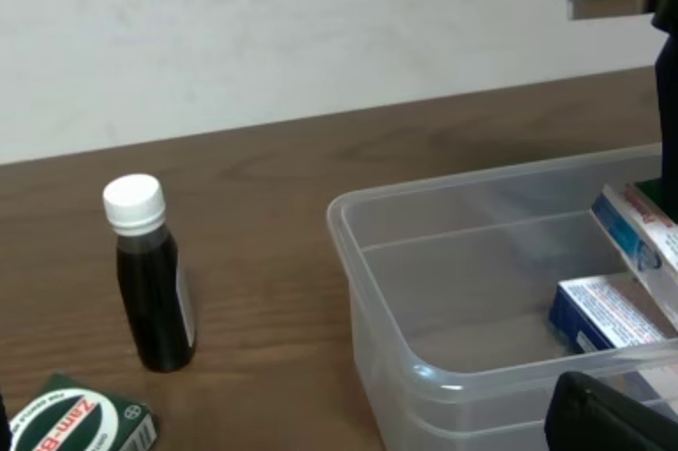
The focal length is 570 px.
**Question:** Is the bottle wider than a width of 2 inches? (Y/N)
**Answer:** N

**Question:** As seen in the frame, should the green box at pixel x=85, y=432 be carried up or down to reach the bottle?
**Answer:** up

